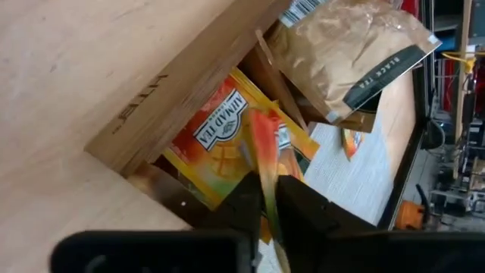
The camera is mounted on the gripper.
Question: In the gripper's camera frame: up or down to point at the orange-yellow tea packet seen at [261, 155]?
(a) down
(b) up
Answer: (b)

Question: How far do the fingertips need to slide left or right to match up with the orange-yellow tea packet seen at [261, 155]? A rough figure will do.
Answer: 4 mm to the left

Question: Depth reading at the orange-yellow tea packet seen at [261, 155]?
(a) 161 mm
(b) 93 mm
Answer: (b)

